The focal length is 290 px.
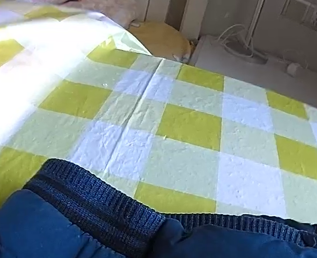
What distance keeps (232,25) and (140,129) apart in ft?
2.875

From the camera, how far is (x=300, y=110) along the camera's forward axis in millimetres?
324

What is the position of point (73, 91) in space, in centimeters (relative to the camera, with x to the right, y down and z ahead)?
(-8.0, -3.7, 26.7)

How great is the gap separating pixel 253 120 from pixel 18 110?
0.713ft

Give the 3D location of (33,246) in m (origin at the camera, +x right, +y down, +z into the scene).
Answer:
(-0.052, 0.045, 0.104)

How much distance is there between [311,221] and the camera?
7.34 inches

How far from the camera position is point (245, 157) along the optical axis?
23.1 cm

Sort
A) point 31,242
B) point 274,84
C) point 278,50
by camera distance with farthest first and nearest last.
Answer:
1. point 278,50
2. point 274,84
3. point 31,242

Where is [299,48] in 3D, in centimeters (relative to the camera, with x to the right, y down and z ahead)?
(50.3, -31.9, 96.7)

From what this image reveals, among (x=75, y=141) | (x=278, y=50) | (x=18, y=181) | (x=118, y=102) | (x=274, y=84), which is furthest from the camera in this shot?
(x=278, y=50)

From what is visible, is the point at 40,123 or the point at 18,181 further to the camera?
the point at 40,123

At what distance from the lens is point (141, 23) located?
963 millimetres

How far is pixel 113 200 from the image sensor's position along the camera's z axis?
0.411 ft

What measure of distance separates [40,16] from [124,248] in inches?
12.06

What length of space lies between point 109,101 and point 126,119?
1.23 inches

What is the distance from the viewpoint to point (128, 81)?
293 mm

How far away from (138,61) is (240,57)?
64.2cm

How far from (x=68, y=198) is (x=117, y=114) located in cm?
13.1

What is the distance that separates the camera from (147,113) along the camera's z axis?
0.254m

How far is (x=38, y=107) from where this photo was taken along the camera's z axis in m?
0.242

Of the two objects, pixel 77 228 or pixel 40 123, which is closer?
pixel 77 228

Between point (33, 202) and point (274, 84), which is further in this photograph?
point (274, 84)

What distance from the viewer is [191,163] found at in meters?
0.214
